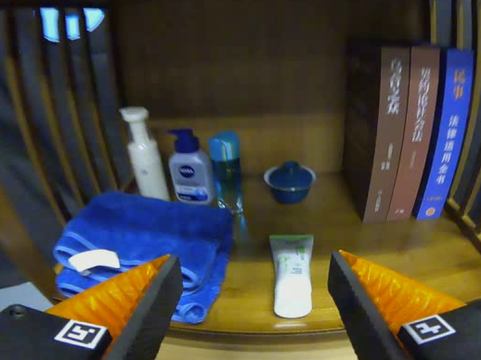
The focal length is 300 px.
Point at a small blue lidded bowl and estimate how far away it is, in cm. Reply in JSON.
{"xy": [291, 182], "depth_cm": 42.2}
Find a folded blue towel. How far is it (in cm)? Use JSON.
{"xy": [145, 239], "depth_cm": 29.3}
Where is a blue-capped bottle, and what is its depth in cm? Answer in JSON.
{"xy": [190, 167], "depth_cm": 42.2}
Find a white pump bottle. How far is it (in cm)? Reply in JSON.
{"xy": [143, 151], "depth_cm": 39.4}
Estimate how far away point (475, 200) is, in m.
0.326
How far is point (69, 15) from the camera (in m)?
0.324
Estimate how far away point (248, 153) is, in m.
0.527
